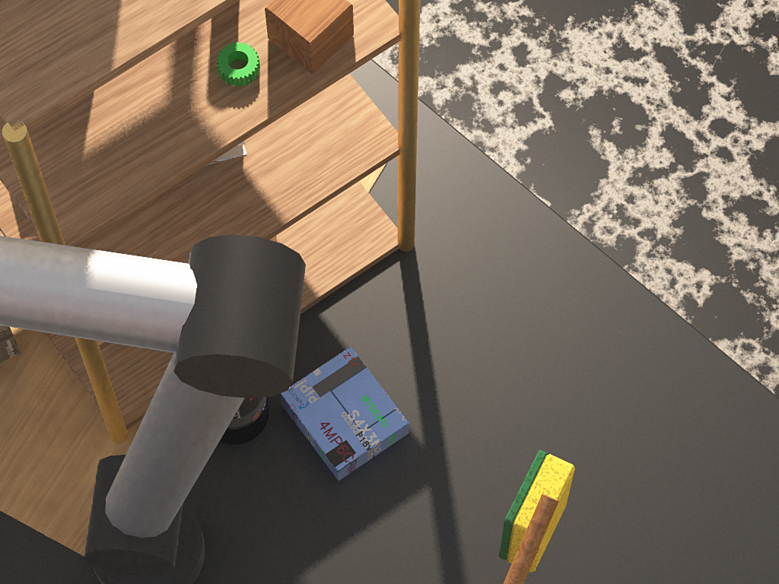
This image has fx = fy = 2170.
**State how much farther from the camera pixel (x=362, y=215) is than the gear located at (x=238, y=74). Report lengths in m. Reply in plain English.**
That's about 0.4 metres.

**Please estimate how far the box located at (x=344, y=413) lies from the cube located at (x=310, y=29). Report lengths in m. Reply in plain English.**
Around 0.4 metres.

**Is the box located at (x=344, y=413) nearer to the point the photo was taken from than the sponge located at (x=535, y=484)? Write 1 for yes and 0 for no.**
0

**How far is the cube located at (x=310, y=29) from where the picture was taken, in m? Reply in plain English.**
Close to 1.6 metres.

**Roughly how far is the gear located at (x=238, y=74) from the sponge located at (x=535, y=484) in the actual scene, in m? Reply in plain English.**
Straight line: 0.4 metres.

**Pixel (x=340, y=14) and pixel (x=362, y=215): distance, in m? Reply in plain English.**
Just about 0.4 metres.

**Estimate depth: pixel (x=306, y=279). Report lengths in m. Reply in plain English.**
Depth: 2.0 metres.

